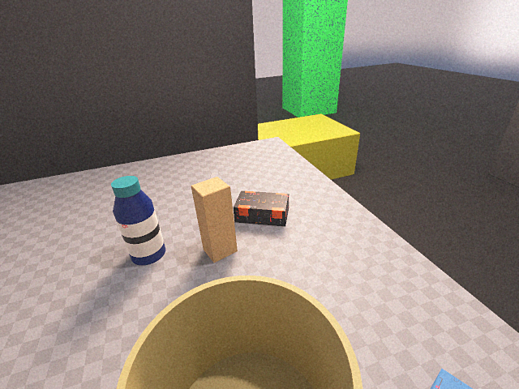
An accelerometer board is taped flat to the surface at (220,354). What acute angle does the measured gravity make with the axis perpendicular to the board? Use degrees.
About 88 deg
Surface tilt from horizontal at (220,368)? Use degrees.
About 0 deg
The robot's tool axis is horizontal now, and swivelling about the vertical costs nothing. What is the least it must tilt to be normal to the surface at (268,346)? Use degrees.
About 2 deg
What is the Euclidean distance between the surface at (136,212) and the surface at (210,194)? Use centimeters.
About 9.3 centimetres
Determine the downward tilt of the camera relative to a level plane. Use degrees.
About 32 deg
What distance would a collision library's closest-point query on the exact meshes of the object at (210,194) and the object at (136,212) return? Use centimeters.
About 5.3 centimetres
